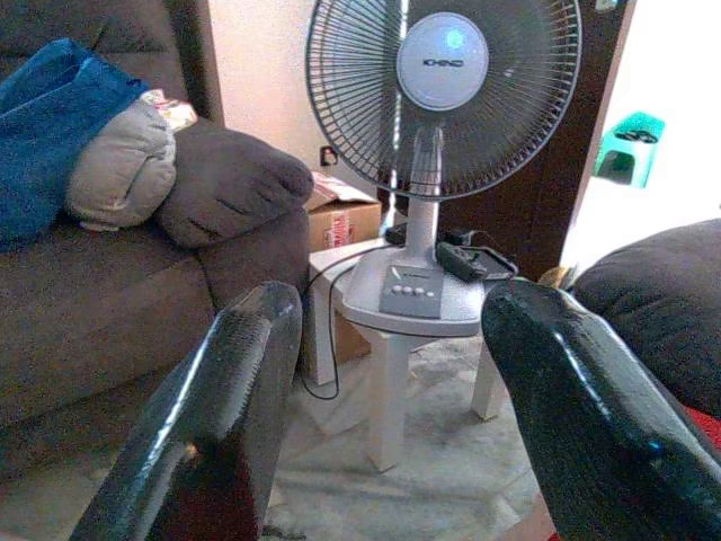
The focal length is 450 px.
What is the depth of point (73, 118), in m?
0.743
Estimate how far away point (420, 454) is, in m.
0.947
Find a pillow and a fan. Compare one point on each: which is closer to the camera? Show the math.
Pillow: at (124, 175), depth ≈ 78.4 cm
Fan: at (436, 96), depth ≈ 55.0 cm
Compare the depths: 55.0 < 78.4
Closer: fan
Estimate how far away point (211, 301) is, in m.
0.856
